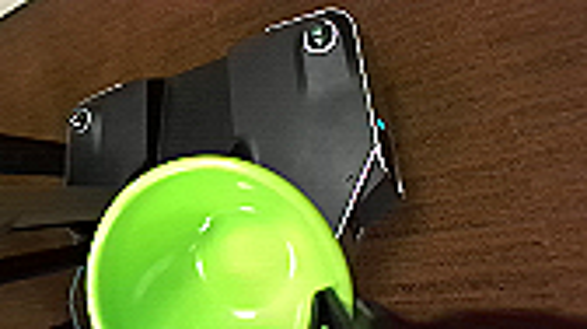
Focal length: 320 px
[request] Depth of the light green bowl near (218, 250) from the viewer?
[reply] Approximately 17.4cm.
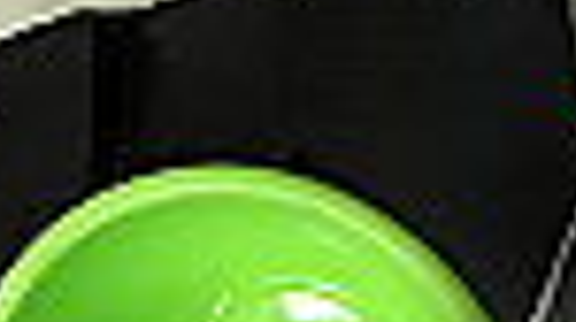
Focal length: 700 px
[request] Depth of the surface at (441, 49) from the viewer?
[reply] Approximately 48.0cm.
